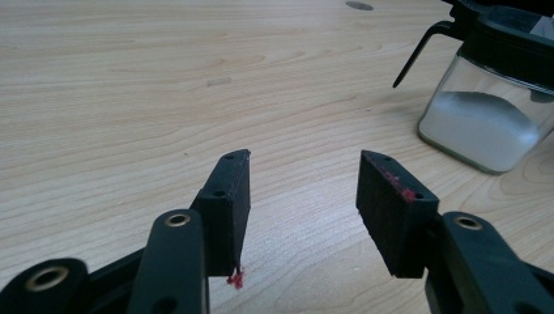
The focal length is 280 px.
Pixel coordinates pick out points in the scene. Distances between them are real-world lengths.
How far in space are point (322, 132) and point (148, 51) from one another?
186mm

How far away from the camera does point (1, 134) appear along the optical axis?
171mm

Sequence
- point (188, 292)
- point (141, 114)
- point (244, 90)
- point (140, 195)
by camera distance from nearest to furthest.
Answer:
1. point (188, 292)
2. point (140, 195)
3. point (141, 114)
4. point (244, 90)

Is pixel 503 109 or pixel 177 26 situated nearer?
pixel 503 109

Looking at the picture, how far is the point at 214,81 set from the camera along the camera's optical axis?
0.808ft

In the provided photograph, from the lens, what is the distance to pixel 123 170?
16.3 centimetres

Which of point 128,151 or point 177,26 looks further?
point 177,26

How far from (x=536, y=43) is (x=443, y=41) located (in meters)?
0.281

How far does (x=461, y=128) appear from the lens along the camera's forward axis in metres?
0.204

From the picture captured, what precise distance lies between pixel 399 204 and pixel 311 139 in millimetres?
134

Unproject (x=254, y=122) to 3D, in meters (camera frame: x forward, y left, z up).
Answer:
(0.212, 0.017, 0.026)

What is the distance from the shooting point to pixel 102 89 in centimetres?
21.7

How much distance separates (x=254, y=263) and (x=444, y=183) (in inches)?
5.49

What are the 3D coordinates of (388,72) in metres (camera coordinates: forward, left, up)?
(0.305, -0.120, 0.091)

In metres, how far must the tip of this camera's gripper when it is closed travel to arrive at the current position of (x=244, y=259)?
0.052

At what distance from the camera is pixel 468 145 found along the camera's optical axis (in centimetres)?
20.5

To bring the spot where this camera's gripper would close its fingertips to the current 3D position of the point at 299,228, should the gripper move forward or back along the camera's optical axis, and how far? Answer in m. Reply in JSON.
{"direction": "forward", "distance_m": 0.037}

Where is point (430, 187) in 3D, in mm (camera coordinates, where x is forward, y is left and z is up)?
(185, -100, -20)

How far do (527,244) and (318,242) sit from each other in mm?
124

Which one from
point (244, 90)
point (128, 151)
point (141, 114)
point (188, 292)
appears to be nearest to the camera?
point (188, 292)

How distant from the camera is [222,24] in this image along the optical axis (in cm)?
34.4

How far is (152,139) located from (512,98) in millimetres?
235

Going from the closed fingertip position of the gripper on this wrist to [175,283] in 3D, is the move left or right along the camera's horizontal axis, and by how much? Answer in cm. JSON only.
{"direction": "left", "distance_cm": 2.7}

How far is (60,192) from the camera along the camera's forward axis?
0.147 m

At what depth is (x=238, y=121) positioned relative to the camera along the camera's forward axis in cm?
21.0

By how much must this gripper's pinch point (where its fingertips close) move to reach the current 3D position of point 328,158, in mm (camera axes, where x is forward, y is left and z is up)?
(79, -25, 6)
